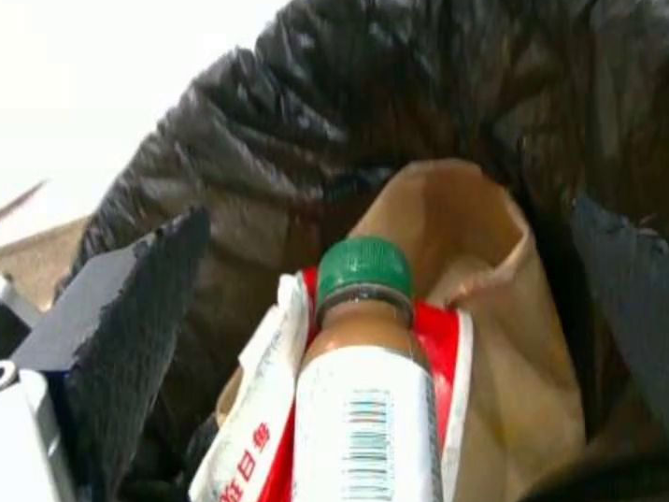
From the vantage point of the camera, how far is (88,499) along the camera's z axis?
0.259 ft

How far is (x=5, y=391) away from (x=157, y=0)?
87.2 centimetres

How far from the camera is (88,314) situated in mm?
84

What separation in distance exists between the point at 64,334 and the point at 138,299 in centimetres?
1.5

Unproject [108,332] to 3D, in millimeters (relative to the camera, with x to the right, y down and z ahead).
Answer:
(-40, 11, 84)

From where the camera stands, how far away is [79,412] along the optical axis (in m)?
0.075

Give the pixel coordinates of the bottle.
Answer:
(367,408)

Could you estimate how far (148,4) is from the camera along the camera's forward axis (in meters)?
0.811

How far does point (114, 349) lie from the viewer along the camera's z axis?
8.5 centimetres

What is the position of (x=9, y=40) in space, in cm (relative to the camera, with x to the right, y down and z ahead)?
(-47.9, -23.4, 68.7)

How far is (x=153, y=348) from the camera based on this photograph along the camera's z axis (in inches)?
3.92

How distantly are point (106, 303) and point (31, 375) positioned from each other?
0.015m

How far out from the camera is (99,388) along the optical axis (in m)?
0.080

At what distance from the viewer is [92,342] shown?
3.10 inches
